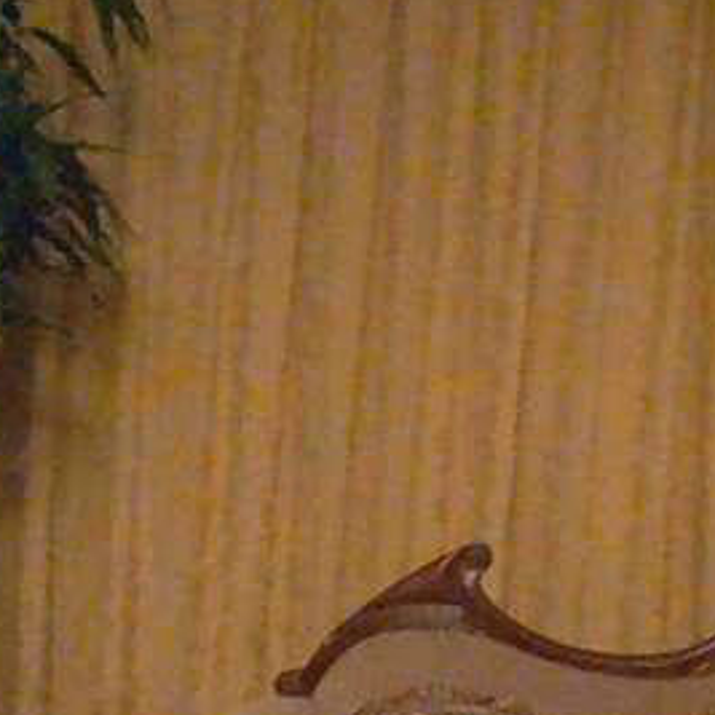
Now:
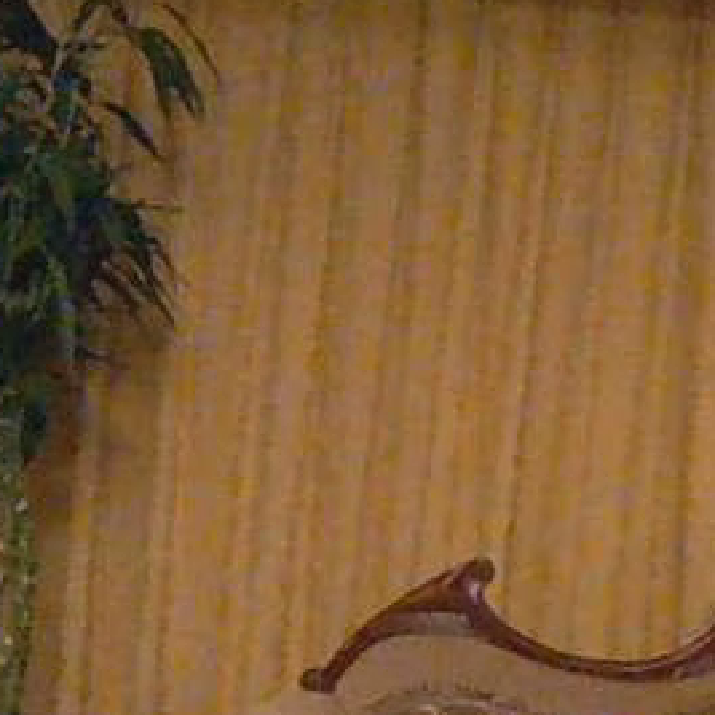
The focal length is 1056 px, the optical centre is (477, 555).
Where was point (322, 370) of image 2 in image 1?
[298, 336]
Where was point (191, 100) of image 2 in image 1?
[135, 27]
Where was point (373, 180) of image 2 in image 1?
[349, 122]
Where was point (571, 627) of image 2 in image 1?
[580, 619]
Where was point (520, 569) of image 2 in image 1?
[522, 554]
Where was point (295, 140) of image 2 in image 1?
[261, 78]
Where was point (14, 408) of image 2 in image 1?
out of view
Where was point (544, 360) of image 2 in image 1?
[545, 319]
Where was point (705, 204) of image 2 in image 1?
out of view
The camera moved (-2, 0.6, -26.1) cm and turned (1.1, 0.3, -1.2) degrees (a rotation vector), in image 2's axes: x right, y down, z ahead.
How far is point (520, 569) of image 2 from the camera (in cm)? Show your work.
Match in image 1: (522, 554)
Lens distortion: small
With the camera's turn undone = (522, 554) rotated by (-1.1, -0.3, 1.2) degrees = (516, 575)
Shift in y = 575 - 569 = 6 px, too small to triangulate
Depth by eye ~ 267.4 cm
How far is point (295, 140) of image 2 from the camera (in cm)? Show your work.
Match in image 1: (261, 78)
Lens distortion: small
With the camera's turn undone = (261, 78) rotated by (-1.1, -0.3, 1.2) degrees = (267, 97)
Shift in y = 97 - 140 = -43 px
Pixels from centre = 97 - 555 = -458 px
Depth = (focal length * move down - pixels from centre * move ahead) / shift = (1056 * 0.6 - (-458) * (-26.1)) / (-43) = (633.6 - 11953.8) / (-43) = -11320.2 / (-43) = 263.3 cm
